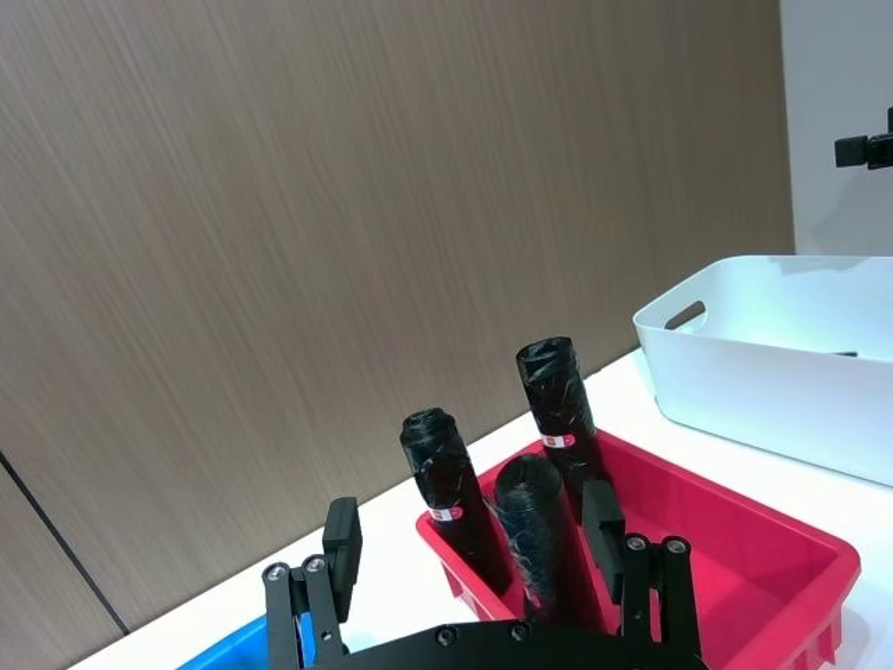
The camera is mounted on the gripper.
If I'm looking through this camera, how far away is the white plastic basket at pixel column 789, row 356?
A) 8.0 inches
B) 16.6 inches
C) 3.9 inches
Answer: B) 16.6 inches
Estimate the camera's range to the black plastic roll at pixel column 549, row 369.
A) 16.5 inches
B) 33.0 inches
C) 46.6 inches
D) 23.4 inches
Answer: A) 16.5 inches
